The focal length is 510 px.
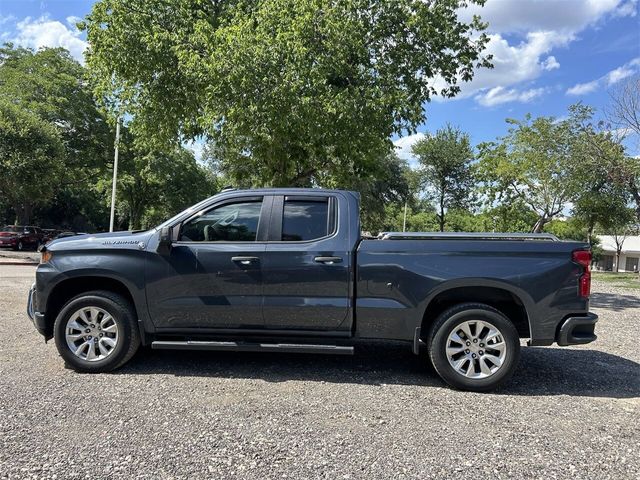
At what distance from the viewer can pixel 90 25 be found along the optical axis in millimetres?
13523

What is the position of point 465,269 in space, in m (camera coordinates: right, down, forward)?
(1.41, 0.29, 4.96)

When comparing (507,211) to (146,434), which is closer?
(146,434)

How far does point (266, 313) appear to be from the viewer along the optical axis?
5.15 meters

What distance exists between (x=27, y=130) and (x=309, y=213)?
2065cm

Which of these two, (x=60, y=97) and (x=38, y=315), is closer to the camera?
(x=38, y=315)

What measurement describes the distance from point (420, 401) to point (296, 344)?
131 centimetres

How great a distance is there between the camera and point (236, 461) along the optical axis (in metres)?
3.48

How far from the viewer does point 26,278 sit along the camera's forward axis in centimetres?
1397

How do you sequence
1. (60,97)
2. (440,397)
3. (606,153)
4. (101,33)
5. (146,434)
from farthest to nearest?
(60,97)
(606,153)
(101,33)
(440,397)
(146,434)

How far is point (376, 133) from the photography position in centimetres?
1236

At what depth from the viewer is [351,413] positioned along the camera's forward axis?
4.39 m

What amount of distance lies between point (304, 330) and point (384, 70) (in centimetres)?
957

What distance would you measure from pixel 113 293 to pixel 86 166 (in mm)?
28054

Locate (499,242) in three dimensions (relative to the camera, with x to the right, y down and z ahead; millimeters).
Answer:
(1752, 24, 5012)

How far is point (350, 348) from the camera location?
4973 mm

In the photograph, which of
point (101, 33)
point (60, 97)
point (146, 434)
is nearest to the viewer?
point (146, 434)

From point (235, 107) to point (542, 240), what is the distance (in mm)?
7750

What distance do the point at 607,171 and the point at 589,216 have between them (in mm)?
8789

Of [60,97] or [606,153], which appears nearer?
[606,153]

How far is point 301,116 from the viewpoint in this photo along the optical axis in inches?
440

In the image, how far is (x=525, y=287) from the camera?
16.3 ft

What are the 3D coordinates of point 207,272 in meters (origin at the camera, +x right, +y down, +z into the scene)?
(-1.14, 0.33, 5.20)
